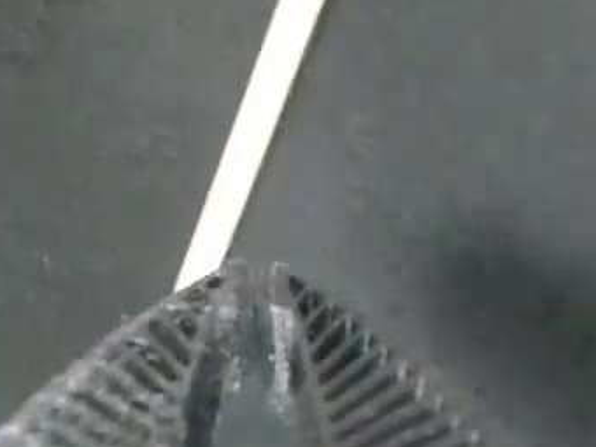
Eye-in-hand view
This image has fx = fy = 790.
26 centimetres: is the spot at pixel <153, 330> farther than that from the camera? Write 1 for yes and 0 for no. 0
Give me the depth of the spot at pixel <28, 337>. 19.2 centimetres
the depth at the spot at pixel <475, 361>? 18.9 centimetres
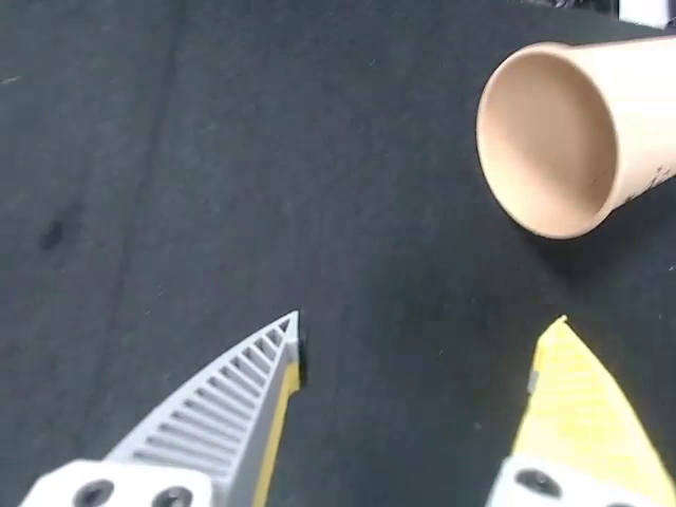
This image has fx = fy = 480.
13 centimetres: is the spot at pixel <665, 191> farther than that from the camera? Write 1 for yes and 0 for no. 1
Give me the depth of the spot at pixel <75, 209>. 20.5 centimetres
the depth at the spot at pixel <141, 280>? 20.2 centimetres
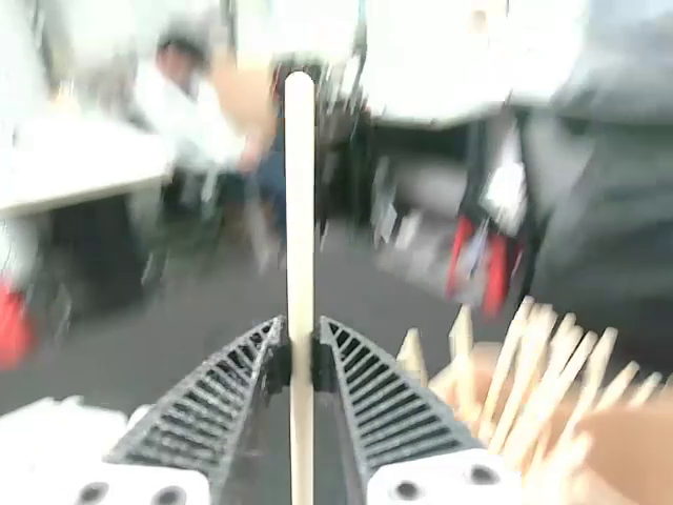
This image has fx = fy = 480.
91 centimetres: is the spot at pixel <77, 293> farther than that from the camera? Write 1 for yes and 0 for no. 1
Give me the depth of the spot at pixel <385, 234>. 244.2 centimetres
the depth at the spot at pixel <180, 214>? 211.9 centimetres
